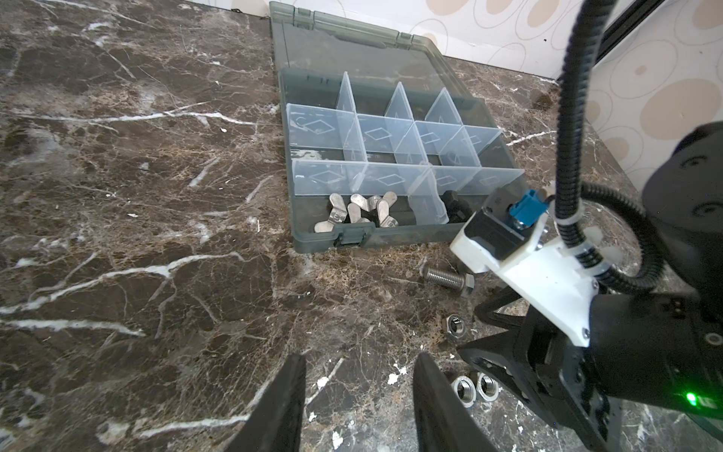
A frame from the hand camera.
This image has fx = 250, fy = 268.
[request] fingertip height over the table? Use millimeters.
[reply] 140
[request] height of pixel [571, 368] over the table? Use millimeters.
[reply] 120
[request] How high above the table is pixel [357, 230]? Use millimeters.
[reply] 49
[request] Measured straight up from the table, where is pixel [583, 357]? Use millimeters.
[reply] 119
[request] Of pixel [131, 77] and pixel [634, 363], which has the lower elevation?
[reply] pixel [131, 77]
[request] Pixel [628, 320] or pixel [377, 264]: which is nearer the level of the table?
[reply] pixel [377, 264]
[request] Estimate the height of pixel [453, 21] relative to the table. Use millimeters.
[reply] 37
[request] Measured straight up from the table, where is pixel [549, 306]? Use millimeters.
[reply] 126
